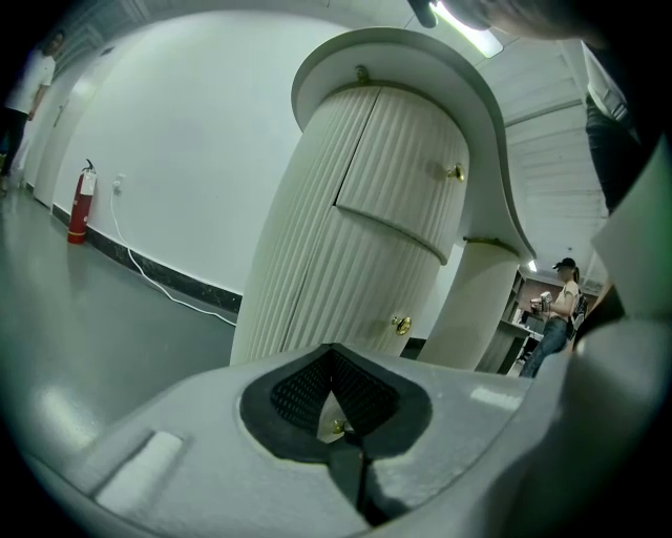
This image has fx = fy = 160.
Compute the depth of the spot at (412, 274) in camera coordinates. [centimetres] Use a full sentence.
Relative to the camera, the spot at (412, 274) sits at a depth of 18.8 centimetres.
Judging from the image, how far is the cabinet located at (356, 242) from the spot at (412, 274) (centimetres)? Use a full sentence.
The segment joining the cabinet located at (356, 242) and the spot at (412, 274) has a length of 8.3 centimetres.
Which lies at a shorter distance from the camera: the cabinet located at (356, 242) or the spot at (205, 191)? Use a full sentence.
Of the cabinet located at (356, 242) and the spot at (205, 191), nearest the camera position is the cabinet located at (356, 242).
